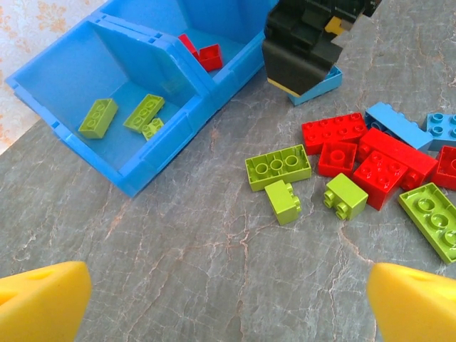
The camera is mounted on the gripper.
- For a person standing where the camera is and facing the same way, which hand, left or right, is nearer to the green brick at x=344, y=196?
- Right
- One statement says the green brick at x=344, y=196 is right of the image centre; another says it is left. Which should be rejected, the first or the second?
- The second
